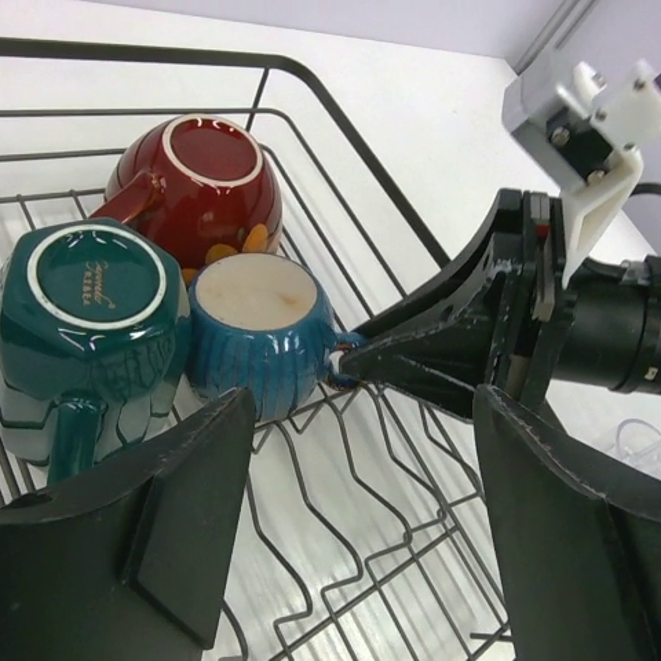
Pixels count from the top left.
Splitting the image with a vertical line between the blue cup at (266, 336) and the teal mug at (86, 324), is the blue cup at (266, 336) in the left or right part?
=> right
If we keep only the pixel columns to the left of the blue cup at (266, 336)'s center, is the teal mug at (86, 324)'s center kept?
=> yes
